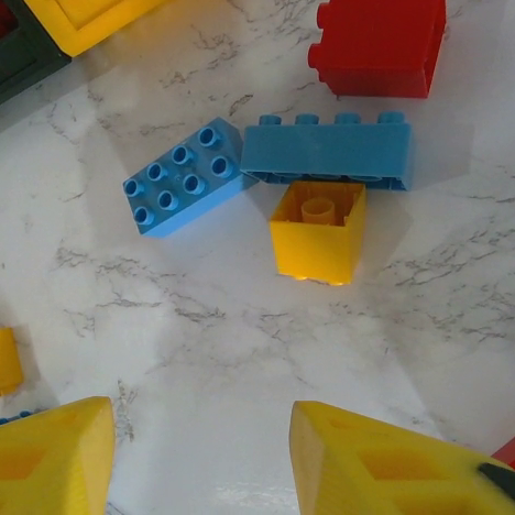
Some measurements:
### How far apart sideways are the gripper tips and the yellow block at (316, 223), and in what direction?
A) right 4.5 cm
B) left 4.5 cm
A)

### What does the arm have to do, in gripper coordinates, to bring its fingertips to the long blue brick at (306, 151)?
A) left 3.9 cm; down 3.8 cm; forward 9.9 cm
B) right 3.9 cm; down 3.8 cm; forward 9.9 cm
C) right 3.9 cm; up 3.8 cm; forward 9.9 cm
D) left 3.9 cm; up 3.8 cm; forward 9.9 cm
C)

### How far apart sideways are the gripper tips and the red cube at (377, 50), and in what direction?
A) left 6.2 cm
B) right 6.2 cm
B)

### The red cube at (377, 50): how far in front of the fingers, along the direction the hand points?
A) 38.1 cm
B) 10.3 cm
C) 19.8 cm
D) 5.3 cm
B)

